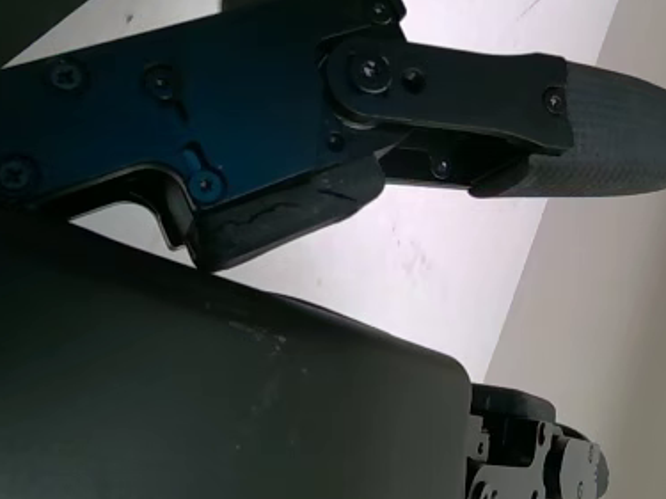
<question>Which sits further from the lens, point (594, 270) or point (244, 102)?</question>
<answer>Point (594, 270)</answer>
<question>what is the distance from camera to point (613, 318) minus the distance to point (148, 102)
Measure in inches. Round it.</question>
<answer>27 inches</answer>
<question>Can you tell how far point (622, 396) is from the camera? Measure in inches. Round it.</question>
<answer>30 inches</answer>
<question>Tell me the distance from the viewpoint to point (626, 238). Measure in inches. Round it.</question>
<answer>30 inches</answer>
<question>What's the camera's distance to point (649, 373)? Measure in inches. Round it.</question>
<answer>29 inches</answer>
